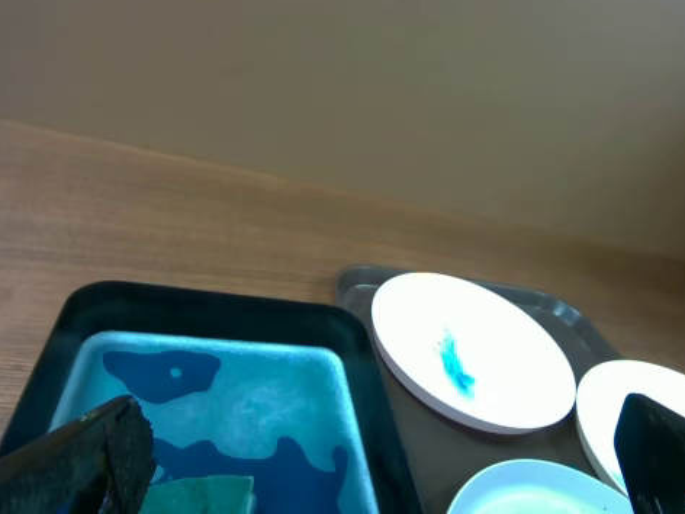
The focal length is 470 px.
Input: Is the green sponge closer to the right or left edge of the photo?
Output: left
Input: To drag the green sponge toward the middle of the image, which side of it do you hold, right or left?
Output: right
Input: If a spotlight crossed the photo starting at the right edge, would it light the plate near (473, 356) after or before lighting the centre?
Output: before
